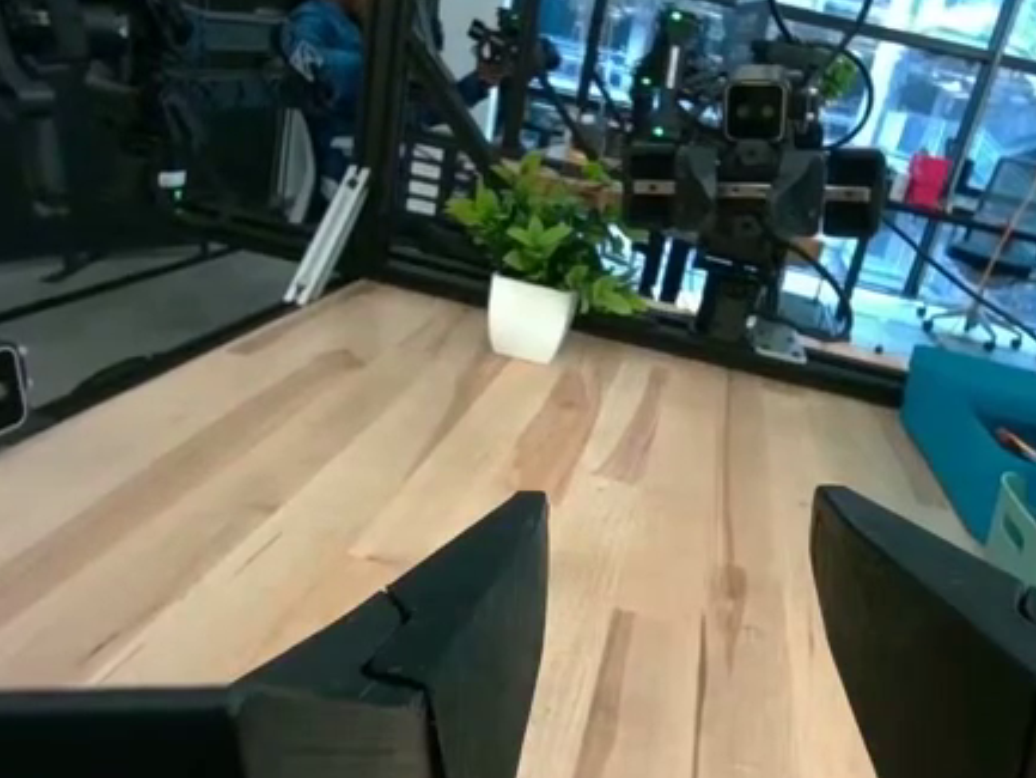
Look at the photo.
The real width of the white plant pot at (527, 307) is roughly 7 cm.
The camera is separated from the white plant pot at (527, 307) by 64 cm.
